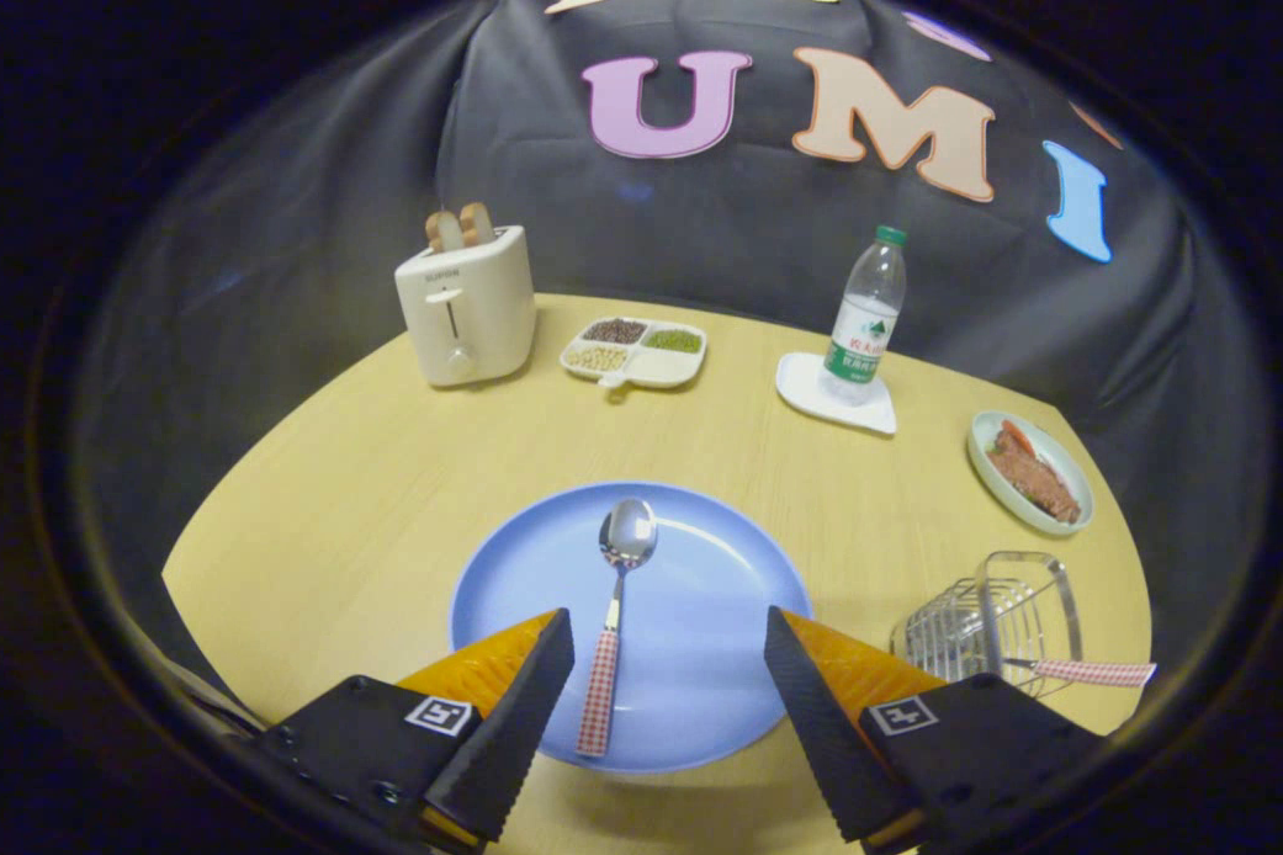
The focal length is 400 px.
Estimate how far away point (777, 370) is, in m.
0.450
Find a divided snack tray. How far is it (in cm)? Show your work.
Position in the image: (610, 361)
Endpoints: (561, 351), (705, 351)
Apparent size = 705 - 561 = 144 px
Physical size ≈ 17.0 cm
Depth = focal length * physical size / apparent size = 400 * 17.0 / 144 = 47.2 cm
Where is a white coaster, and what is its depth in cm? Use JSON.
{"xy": [802, 371], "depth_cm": 46.8}
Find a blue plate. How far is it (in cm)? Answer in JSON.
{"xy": [699, 706], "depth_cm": 18.3}
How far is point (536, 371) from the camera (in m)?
0.435
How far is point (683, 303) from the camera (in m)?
0.683
